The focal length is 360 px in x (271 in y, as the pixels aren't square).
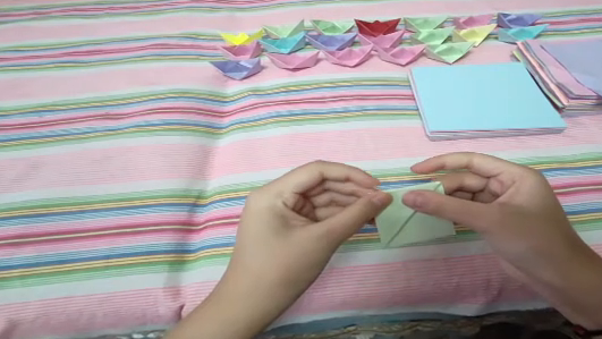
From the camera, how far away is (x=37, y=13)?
24.94 inches

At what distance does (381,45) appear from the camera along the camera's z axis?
17.75 inches

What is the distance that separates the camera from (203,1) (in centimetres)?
59.3

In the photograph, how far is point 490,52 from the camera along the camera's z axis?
0.435 meters

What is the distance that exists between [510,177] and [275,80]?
1.064 ft

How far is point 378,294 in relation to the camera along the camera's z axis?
31.5 centimetres

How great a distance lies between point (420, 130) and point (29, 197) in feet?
1.265

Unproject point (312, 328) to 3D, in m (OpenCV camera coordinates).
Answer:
(0.020, 0.253, 0.520)

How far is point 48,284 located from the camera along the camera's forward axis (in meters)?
0.348

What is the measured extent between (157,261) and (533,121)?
471 millimetres

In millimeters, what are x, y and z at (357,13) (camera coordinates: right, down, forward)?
(84, -312, 492)

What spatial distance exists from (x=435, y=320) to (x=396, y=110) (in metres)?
0.345

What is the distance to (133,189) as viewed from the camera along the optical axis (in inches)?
15.04

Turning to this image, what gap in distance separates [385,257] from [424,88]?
26.9 cm

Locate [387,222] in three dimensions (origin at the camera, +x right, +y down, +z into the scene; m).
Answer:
(0.057, 0.044, 0.243)

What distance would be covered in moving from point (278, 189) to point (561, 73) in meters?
0.363

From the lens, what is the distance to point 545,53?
1.225ft

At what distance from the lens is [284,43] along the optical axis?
0.479 m
